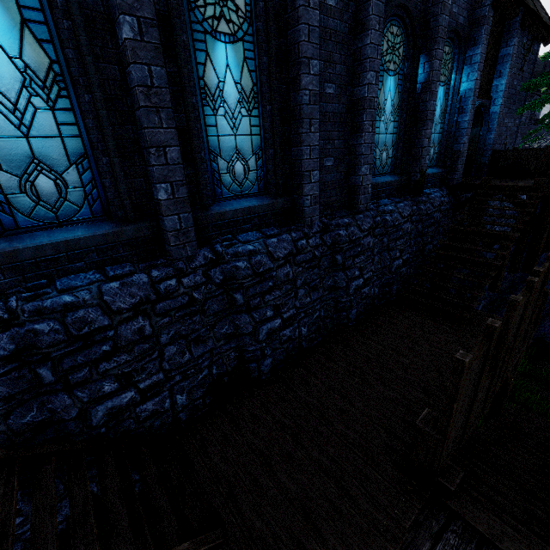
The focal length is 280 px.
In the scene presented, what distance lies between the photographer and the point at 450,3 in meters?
7.25

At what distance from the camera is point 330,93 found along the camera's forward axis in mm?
6129

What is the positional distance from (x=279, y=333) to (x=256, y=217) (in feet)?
8.39

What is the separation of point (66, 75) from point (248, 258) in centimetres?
361

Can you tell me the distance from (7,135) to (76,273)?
73.2 inches

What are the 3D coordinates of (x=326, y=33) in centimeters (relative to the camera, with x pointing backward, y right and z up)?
(-565, 107, 497)

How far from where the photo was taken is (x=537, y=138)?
12906 mm

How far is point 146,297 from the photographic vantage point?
426cm

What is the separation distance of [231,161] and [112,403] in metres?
4.51

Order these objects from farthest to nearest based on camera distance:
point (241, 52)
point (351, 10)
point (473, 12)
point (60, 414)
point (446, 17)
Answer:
point (473, 12), point (446, 17), point (351, 10), point (241, 52), point (60, 414)

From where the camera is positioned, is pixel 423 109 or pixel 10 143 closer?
pixel 10 143

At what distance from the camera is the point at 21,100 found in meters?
3.33

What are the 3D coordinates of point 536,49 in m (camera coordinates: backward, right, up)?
(-13.09, 12.46, 10.74)

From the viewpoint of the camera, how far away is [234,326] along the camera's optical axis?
216 inches

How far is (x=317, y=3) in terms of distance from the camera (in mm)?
4859

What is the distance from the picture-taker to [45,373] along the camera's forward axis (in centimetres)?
363

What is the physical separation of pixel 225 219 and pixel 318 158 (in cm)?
244

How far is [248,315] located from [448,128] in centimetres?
1002

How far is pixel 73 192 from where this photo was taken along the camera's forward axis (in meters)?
3.87

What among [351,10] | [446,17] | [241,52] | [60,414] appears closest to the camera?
[60,414]

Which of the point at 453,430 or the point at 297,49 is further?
the point at 297,49

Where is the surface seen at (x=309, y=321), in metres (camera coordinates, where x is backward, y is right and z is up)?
(-6.63, 0.84, -1.13)

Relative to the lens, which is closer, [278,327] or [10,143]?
[10,143]
